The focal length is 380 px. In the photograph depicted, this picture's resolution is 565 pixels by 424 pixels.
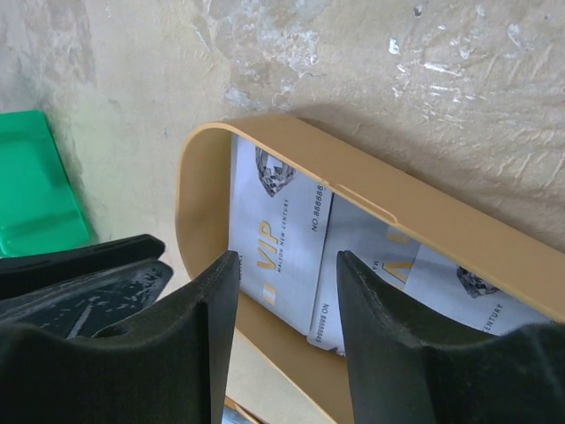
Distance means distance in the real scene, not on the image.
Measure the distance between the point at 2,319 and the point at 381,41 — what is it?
0.594ft

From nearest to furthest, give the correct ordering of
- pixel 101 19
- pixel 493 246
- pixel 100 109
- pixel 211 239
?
1. pixel 493 246
2. pixel 211 239
3. pixel 101 19
4. pixel 100 109

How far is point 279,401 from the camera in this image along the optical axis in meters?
0.265

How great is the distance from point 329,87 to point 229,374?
0.777 ft

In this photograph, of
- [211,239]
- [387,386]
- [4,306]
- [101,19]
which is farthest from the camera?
[101,19]

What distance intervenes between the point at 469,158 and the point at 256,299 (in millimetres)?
120

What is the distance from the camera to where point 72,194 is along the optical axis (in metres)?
0.418

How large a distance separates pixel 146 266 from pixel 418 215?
12.2cm

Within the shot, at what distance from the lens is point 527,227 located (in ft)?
0.416

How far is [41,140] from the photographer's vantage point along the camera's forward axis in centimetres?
40.1

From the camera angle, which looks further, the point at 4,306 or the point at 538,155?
the point at 4,306

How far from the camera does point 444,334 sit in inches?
2.69

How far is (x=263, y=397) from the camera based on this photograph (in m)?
0.279

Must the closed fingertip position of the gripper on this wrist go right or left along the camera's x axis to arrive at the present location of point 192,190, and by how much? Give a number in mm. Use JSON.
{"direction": "left", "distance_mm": 46}

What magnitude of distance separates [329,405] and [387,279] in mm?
62

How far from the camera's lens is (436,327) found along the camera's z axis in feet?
0.241

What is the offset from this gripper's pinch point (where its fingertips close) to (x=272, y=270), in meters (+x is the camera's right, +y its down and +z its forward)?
(-0.007, 0.010, 0.033)

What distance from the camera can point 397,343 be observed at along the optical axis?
63 mm

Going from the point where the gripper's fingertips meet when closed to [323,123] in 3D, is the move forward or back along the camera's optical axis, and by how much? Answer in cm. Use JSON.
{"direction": "forward", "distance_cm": 2.1}

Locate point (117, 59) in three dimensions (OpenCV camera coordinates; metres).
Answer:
(-0.116, -0.108, 0.274)

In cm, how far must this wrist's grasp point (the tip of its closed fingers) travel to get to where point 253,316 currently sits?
6.2

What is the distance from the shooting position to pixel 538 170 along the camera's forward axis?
0.120m

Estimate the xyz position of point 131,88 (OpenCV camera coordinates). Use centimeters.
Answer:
(-10.7, -8.7, 27.4)

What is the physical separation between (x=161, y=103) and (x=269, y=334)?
16.4cm

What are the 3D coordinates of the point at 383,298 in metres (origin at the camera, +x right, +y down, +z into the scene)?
(0.025, 0.021, 0.094)

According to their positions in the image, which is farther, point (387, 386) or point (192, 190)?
point (192, 190)

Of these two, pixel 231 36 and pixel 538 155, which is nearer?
pixel 538 155
